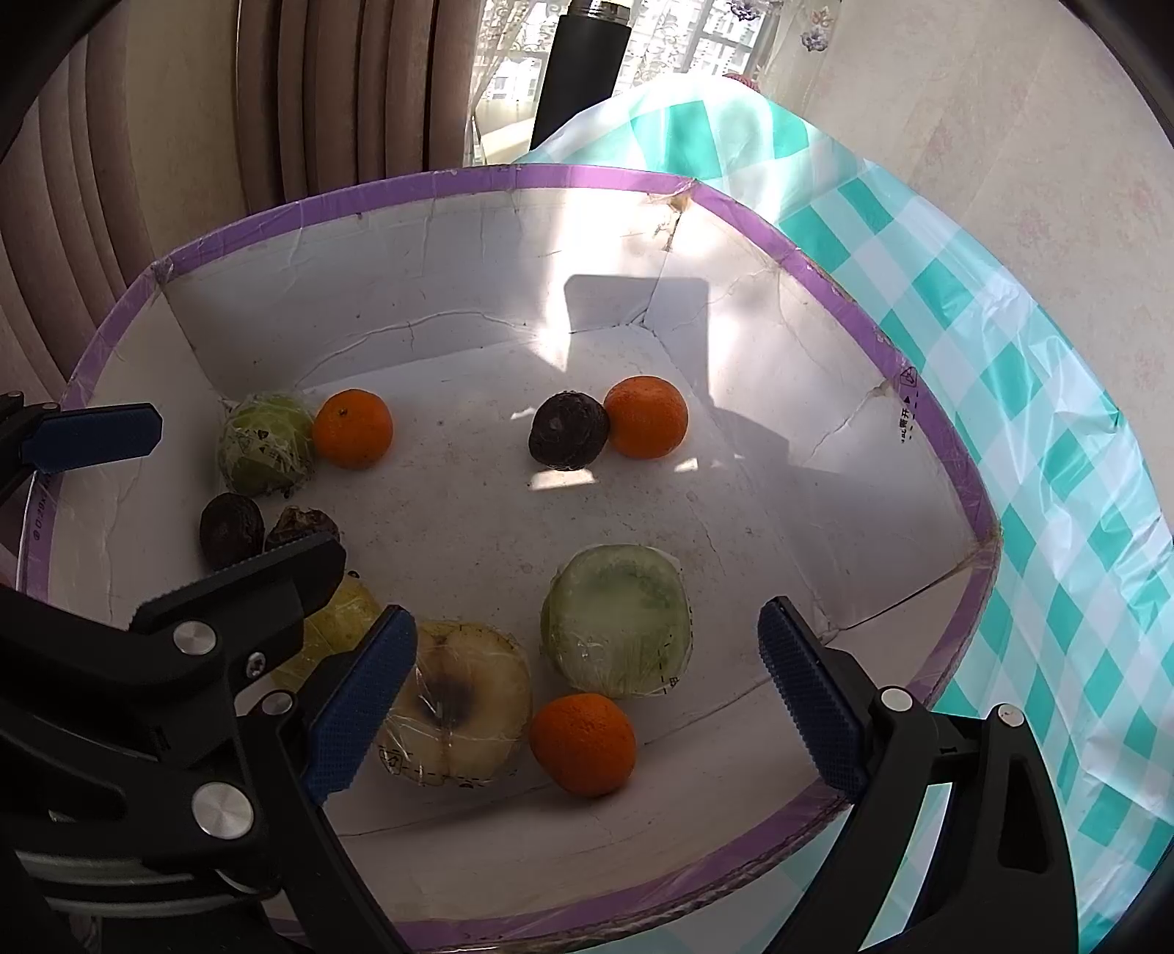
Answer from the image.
Seen from the camera, in which direction would pushing the small orange @ column 352, row 425 sideways first bring it nearer to the orange fruit @ column 646, row 409: right or left? Answer: right
Where would the small orange @ column 352, row 425 land, top or bottom, once the image is given a quarter-turn counterclockwise? Answer: bottom
